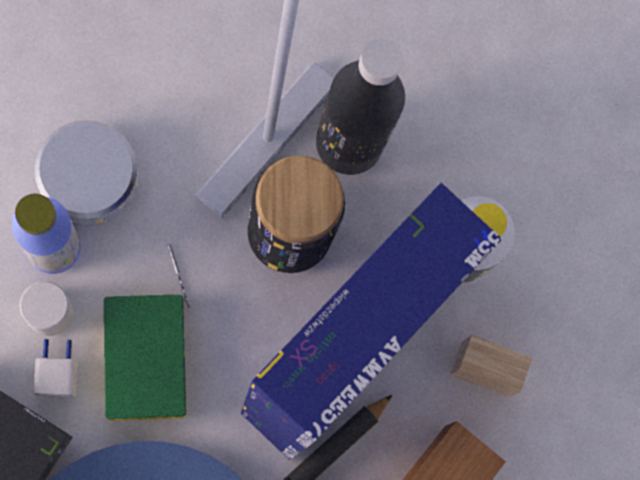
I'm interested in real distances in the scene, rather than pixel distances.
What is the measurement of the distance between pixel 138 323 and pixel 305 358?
28.9 centimetres

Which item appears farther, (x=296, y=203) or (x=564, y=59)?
(x=564, y=59)

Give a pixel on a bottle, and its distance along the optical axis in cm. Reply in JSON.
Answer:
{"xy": [362, 109], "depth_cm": 109.4}

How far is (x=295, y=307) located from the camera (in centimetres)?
122.7

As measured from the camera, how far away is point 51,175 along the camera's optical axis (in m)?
1.197

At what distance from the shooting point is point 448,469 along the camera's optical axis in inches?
45.45

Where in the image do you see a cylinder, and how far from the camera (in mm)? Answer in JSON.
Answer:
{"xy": [46, 308], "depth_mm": 1163}

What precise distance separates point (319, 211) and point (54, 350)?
10.58 inches

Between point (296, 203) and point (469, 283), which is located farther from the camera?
point (469, 283)

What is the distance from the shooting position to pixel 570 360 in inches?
48.73

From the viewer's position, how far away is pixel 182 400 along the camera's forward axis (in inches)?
46.42

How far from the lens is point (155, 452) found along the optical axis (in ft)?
3.861

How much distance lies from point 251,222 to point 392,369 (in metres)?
0.184

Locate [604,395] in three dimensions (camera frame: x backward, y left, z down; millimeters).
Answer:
(-1234, -245, 134)

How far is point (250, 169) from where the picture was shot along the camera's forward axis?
48.63 inches

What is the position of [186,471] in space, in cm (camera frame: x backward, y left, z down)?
(-117.9, 11.0, 19.0)

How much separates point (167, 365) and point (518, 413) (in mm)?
301

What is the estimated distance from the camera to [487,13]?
1.293 metres

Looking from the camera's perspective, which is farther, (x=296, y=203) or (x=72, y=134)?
(x=72, y=134)
